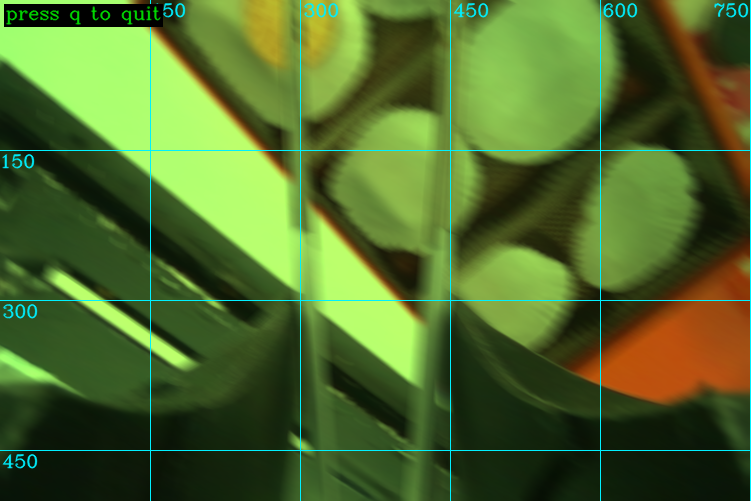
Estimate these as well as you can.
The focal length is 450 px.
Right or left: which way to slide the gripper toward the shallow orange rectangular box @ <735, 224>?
From what I can see, right.
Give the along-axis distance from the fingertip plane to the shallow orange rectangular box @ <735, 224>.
About 10.5 cm along the axis.
